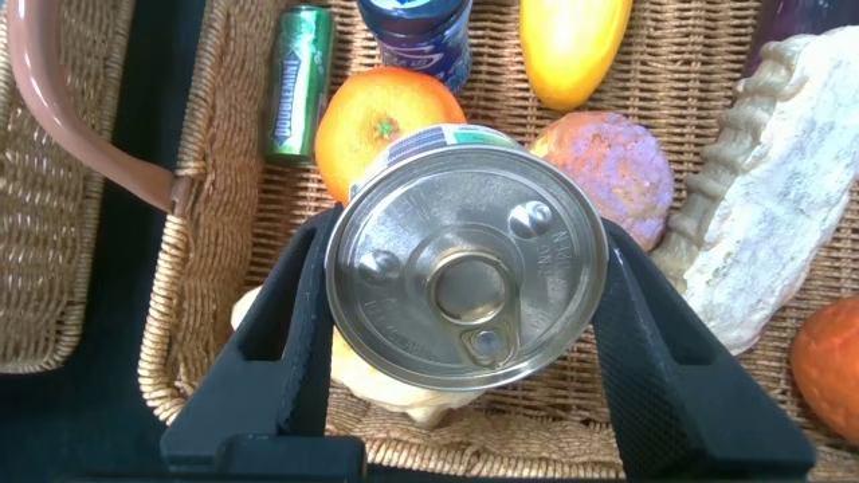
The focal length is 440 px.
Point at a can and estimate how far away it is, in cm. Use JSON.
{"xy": [305, 35], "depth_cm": 23.5}
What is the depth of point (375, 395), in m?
0.174
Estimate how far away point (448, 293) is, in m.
0.109
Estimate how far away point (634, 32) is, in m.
0.251
